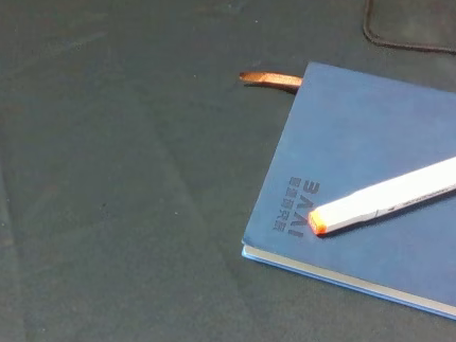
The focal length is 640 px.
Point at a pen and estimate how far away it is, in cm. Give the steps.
Location: (401, 192)
Edge pixels: (417, 169), (427, 198)
Size in pixels = √((427 − 417)² + (198 − 169)²) = 31 px
Actual size ≈ 1.9 cm
Distance from the camera = focal length × actual size ÷ size in pixels = 640 × 1.9 ÷ 31 = 39.2 cm
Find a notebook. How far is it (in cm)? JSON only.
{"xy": [451, 257], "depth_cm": 37.3}
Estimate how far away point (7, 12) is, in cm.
52.2
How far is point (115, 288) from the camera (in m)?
0.383
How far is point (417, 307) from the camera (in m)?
0.367
